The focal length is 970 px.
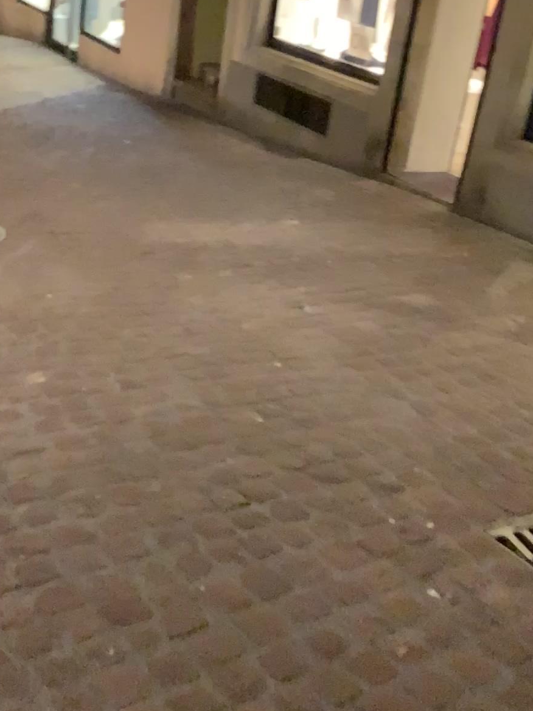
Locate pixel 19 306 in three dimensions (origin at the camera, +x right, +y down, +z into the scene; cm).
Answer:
(-88, -17, 345)

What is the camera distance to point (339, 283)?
4.19 metres

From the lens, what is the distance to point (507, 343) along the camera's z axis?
12.3 feet

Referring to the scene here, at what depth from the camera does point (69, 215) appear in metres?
4.65

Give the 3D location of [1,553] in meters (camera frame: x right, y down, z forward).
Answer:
(-0.57, 0.42, 2.10)

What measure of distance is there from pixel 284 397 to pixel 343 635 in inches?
44.0

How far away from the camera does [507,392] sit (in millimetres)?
3296

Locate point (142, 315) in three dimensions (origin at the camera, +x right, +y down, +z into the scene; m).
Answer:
(-0.45, -0.15, 3.54)

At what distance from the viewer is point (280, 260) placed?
14.5 feet

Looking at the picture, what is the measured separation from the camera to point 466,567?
2.33 metres

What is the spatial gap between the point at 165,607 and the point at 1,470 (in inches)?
24.7

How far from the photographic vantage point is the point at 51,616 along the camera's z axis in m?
1.94

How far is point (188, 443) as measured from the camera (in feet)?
8.79

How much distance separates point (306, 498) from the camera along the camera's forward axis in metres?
2.51
